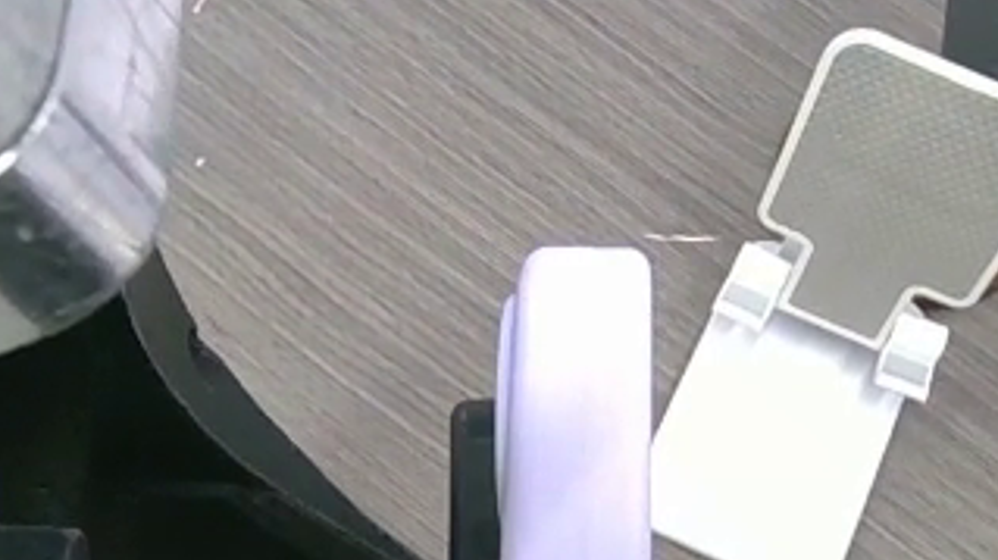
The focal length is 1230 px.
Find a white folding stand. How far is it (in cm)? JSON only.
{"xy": [915, 176], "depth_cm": 31.0}
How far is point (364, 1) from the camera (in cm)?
42.8
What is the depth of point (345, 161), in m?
0.40
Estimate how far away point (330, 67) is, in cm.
41.5
